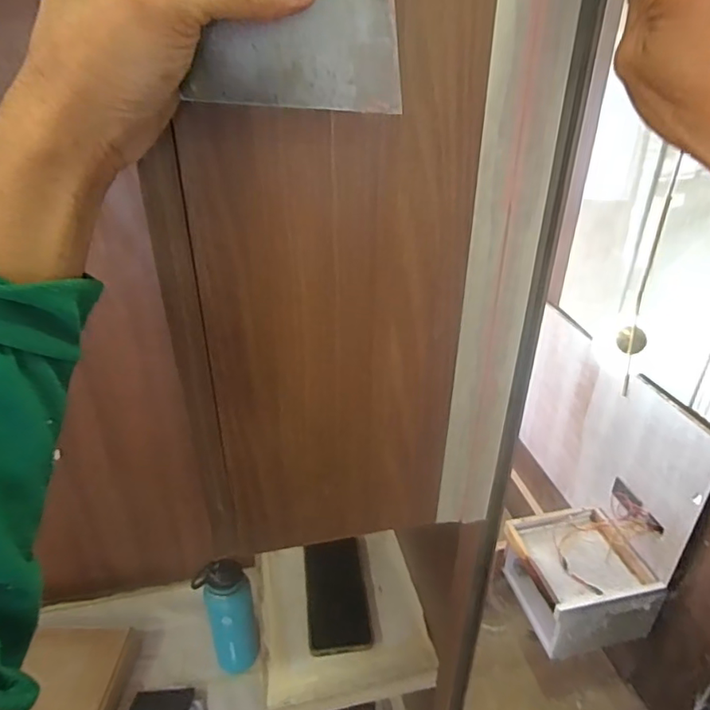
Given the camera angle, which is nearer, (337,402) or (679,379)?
(337,402)

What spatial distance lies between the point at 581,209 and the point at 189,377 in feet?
5.977

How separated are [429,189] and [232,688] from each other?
111.6 centimetres

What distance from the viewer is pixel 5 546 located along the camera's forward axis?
0.781ft

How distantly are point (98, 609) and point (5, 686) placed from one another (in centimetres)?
115.3

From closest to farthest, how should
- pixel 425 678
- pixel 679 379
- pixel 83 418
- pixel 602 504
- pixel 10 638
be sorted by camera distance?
pixel 10 638 → pixel 425 678 → pixel 83 418 → pixel 679 379 → pixel 602 504

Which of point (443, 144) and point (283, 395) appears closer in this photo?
point (443, 144)

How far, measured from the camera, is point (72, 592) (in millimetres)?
1279

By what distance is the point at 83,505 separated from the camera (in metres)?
1.182

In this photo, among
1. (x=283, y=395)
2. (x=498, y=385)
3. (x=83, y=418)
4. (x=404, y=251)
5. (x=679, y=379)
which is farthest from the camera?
(x=679, y=379)

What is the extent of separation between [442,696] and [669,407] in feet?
3.995

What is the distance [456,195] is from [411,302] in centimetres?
7.6

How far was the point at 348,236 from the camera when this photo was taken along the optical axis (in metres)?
0.329

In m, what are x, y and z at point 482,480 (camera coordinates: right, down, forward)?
(0.113, 0.111, 0.464)

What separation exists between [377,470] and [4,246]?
30.5 cm

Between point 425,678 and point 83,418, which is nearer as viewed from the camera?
point 425,678

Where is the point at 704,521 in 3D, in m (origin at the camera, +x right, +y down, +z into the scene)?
(0.986, 0.469, 1.462)

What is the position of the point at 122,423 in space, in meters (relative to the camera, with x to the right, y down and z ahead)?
(-0.495, 0.144, 1.133)

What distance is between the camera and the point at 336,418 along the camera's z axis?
396 millimetres

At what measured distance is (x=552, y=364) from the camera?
2.075 metres

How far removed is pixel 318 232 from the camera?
0.324 m

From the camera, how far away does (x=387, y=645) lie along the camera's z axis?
63.3 centimetres

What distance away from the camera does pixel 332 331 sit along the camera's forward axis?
362mm
